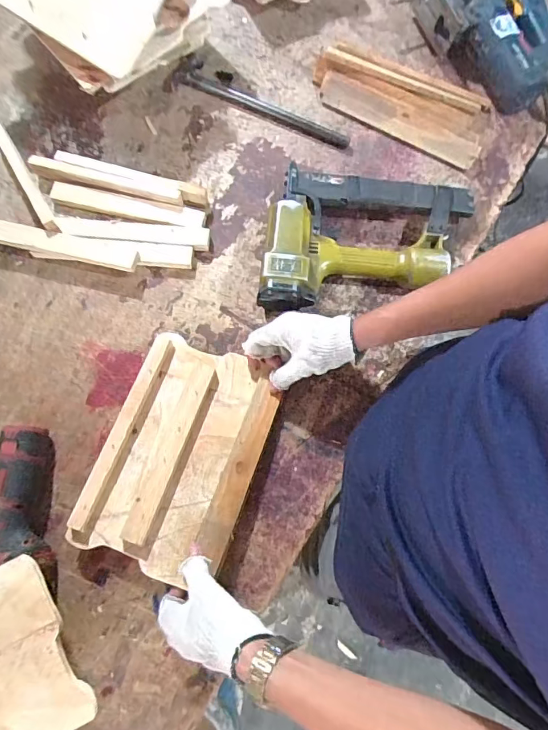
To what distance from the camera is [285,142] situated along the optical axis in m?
0.700

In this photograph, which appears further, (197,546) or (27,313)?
(27,313)

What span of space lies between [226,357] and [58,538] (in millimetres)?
304

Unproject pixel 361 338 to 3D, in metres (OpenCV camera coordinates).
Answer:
(0.100, -0.030, 0.512)

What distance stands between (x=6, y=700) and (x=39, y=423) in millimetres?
300

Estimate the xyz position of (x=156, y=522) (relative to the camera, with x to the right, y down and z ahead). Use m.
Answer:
(-0.139, 0.186, 0.527)

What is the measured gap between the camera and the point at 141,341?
24.37 inches

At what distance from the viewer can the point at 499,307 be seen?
1.410 ft

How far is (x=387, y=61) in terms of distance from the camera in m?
0.704

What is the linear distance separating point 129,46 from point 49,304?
1.196 feet

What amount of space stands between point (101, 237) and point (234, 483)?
15.38 inches

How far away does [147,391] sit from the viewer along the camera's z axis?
1.889 feet

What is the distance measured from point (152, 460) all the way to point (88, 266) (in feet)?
0.987

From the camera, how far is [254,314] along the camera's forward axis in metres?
0.629

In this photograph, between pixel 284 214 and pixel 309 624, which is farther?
pixel 309 624

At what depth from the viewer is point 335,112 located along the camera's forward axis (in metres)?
0.707

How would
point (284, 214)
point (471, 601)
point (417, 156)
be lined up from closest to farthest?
1. point (471, 601)
2. point (284, 214)
3. point (417, 156)

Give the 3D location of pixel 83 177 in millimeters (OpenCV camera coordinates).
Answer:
(-279, -274, 654)

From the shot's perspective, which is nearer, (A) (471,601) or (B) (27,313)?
(A) (471,601)

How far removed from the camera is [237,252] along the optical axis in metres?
0.657

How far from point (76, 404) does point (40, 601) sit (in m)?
0.233

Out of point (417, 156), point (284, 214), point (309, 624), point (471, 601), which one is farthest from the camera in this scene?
point (309, 624)

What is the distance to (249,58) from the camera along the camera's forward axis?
743mm
